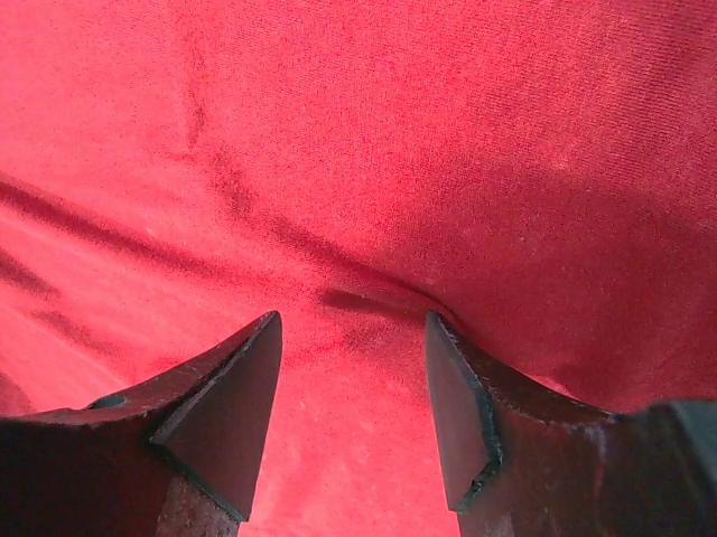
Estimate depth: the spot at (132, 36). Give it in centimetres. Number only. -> 14.6
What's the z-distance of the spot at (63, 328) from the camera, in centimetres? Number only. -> 25.6
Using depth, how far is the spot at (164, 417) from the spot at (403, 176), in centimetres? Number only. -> 9.1
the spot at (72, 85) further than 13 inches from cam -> no
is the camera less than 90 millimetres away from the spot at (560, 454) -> yes
